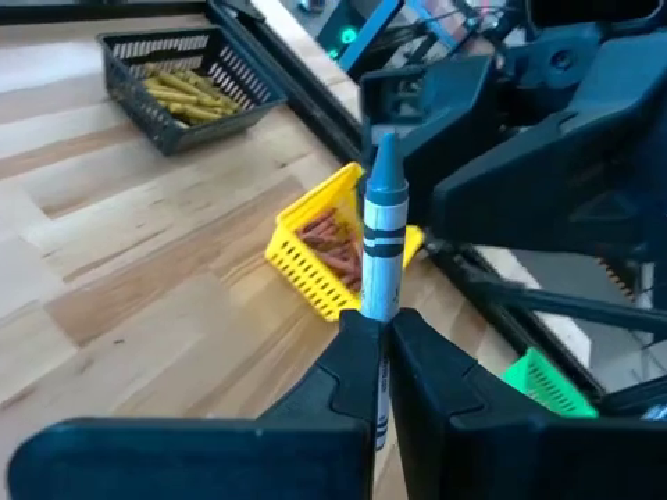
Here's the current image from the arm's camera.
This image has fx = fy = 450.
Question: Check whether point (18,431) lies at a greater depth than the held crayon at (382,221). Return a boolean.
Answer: true

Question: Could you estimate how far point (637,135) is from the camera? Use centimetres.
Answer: It's roughly 11.6 cm from the lens.

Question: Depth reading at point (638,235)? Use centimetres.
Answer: Somewhere near 12.3 cm.

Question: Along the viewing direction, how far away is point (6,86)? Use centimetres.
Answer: It's roughly 36.3 cm from the lens.

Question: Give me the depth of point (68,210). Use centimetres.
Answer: The depth is 33.8 cm.

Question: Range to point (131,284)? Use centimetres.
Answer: 33.6 cm, roughly.

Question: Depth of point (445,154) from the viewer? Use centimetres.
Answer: Maybe 13.4 cm.

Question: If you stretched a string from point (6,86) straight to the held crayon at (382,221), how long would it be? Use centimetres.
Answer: I'd say 40.6 cm.

